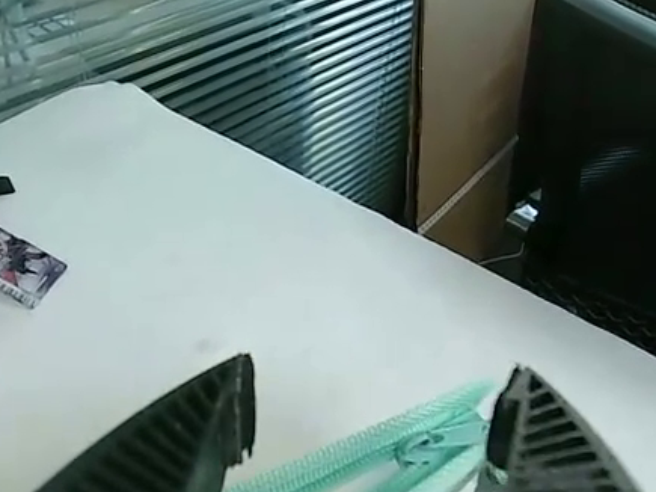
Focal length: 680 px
As seen in the photo, which lies farther from the camera: pixel 33,67 or pixel 303,370?

pixel 33,67

Straight-line distance, pixel 44,95 to pixel 38,172, in metres?

0.170

Give me the range from the camera to pixel 44,95. (Unit: metres)

0.755

What's the camera's distance to pixel 210,147, in metres?

0.674

